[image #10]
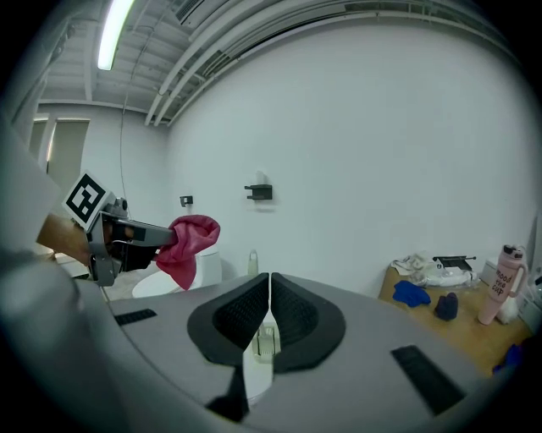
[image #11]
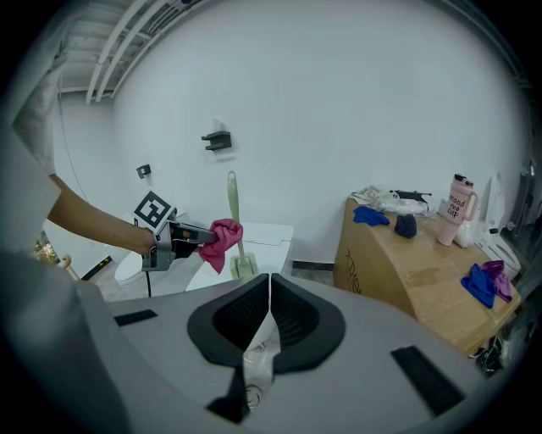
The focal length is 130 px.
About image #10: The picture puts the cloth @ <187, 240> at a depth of 180 millimetres.
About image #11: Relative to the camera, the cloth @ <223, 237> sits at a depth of 297 millimetres.
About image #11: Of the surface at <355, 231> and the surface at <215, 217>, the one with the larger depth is the surface at <215, 217>.
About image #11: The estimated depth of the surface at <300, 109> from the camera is 555 millimetres.
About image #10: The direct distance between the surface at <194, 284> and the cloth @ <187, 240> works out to 882 millimetres.
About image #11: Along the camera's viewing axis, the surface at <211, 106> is 626 millimetres out.
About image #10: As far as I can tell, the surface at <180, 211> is 1554 millimetres from the camera.
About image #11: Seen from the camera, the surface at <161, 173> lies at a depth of 969 millimetres.
